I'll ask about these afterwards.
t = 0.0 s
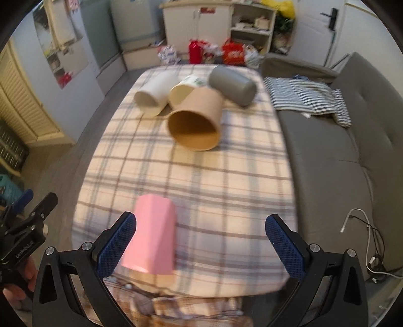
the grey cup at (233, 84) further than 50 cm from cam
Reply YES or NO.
NO
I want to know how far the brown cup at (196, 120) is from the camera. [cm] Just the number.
30.0
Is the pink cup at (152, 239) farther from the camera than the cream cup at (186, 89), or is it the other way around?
cream cup
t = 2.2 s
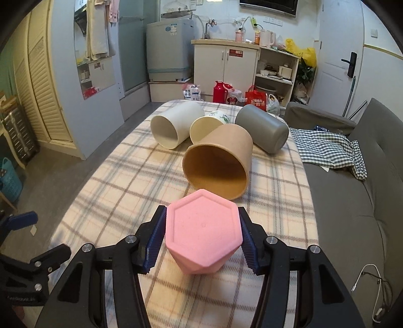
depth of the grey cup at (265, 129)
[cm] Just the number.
26.9
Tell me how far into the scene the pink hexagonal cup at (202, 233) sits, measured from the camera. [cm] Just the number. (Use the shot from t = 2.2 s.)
8.7
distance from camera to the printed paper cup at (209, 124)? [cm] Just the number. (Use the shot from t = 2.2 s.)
25.6
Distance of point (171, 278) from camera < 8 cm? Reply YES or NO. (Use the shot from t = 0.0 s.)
NO
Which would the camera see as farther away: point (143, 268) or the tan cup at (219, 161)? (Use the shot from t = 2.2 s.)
tan cup at (219, 161)
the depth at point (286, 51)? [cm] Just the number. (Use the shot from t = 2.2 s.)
119.4
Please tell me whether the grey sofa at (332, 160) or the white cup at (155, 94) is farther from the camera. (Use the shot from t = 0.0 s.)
grey sofa
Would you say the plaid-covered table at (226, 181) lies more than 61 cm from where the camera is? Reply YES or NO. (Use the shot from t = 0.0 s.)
NO
